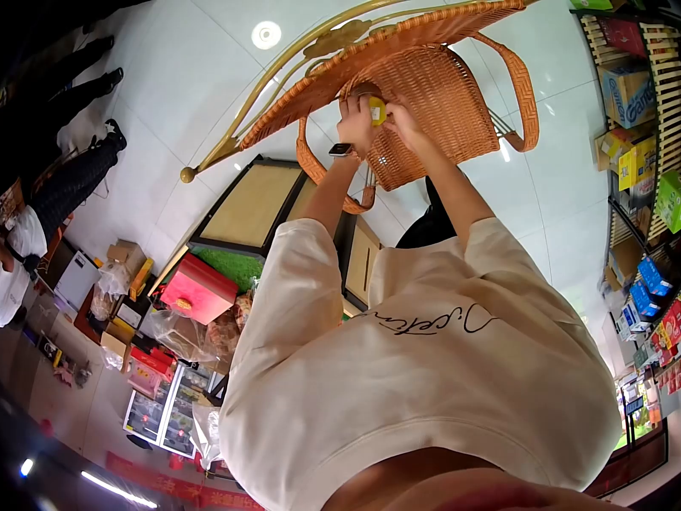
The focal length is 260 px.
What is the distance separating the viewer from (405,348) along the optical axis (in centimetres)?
21.9

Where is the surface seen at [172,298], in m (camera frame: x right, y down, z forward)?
(-0.796, 0.200, 1.033)

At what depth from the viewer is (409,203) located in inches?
54.32

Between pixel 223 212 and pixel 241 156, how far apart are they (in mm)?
606

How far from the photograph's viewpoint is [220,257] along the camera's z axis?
3.243 feet

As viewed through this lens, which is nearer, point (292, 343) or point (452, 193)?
point (292, 343)

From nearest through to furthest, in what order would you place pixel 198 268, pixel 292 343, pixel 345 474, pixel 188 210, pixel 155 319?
pixel 345 474 → pixel 292 343 → pixel 198 268 → pixel 155 319 → pixel 188 210

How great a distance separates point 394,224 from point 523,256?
4.023ft

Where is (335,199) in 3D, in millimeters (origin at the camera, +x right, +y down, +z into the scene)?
(-9, -95, 439)

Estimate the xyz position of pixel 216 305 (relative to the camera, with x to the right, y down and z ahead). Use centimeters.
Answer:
(-57.1, 22.7, 108.8)

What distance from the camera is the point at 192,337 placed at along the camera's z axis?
1157 mm

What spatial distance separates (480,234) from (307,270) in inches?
8.92

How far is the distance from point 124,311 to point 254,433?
2872mm

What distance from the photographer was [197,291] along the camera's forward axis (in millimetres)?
980

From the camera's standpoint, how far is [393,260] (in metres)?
0.63

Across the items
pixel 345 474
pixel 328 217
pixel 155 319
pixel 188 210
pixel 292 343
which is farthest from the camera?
pixel 188 210

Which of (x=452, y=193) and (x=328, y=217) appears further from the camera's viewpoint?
(x=328, y=217)

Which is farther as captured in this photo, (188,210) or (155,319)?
(188,210)

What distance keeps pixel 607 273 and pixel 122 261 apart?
4.39 metres

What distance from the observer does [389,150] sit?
0.74 meters

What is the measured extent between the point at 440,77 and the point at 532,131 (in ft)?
0.94

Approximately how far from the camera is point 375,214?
4.830 ft

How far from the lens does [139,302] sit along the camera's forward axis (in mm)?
2181
